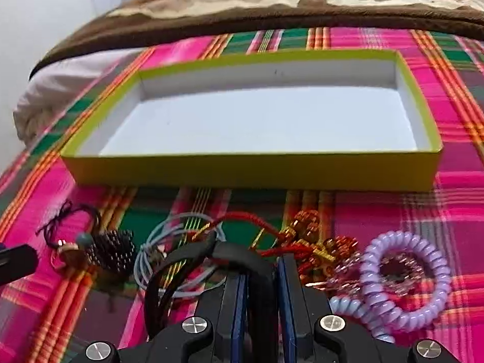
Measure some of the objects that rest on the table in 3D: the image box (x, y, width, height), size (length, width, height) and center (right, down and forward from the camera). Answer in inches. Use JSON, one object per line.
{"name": "purple coil hair tie", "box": [360, 231, 91, 105], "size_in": [1.9, 1.9, 0.7], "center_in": [3.1, 1.9, 5.1]}

